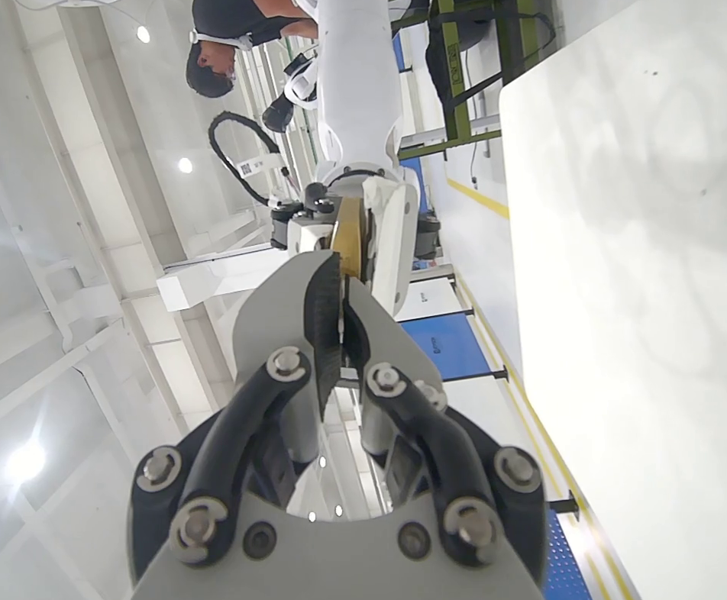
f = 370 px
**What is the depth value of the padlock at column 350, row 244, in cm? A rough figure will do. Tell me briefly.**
Roughly 13 cm from the viewpoint.

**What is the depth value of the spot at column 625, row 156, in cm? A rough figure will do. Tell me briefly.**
Roughly 31 cm from the viewpoint.

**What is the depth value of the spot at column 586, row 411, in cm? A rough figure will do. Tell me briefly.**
Roughly 49 cm from the viewpoint.

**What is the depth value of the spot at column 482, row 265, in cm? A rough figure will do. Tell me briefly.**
Roughly 381 cm from the viewpoint.

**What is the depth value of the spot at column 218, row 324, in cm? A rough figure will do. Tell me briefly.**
Roughly 441 cm from the viewpoint.

